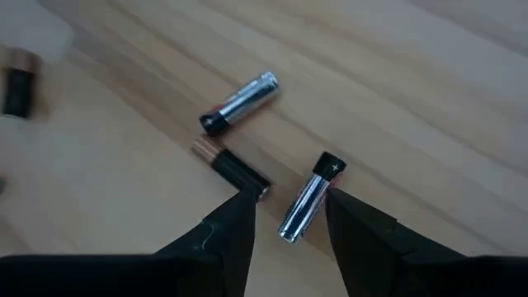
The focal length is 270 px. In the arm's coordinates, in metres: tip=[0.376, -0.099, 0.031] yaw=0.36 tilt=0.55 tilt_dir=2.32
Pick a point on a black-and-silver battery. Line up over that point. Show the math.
Black-and-silver battery: pixel (331, 165)
Where the gripper would land: (300, 193)
Error right in the image ≈ 0.016 m
Error up in the image ≈ 0.014 m
Image right, in the arm's axes = (cos(yaw), sin(yaw)) = (cos(0.36), sin(0.36)) = (0.936, 0.352)
Image up, in the arm's axes = (-sin(yaw), cos(yaw)) = (-0.352, 0.936)
Move = error right × image right + error up × image up = 0.016 × (0.936, 0.352) + 0.014 × (-0.352, 0.936) = (0.010, 0.019) m
Goal = tip + move = (0.376, -0.099) + (0.010, 0.019) = (0.386, -0.080) m
Distance to move = √(0.010² + 0.019²) = 0.021 m
Lined up before the move (within 0.02 m)? 0.021 ≥ 0.02, so no
